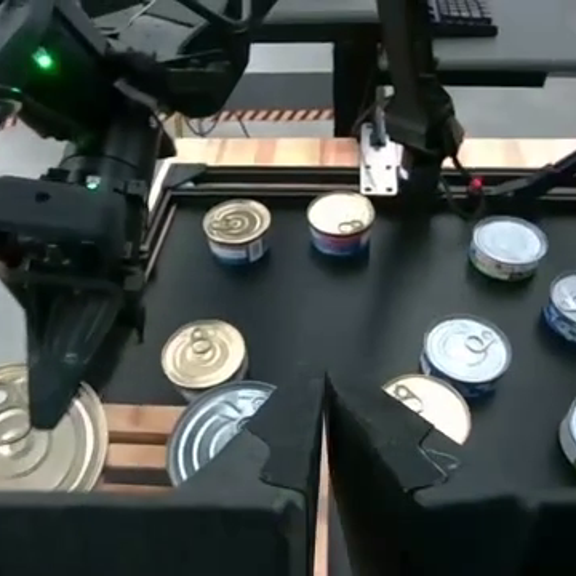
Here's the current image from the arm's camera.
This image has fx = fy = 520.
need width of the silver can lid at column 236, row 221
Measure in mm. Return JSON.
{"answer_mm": 86}
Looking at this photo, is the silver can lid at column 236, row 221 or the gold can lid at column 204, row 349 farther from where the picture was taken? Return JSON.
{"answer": "silver can lid"}
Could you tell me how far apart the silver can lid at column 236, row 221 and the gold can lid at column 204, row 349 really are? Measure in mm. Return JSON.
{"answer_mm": 202}
